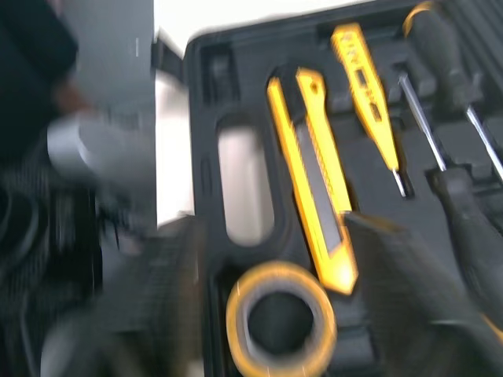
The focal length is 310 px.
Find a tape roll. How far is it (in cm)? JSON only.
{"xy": [280, 319], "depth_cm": 14.6}
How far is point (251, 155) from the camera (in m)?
0.199
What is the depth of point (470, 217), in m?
0.150
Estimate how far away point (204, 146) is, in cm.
17.9
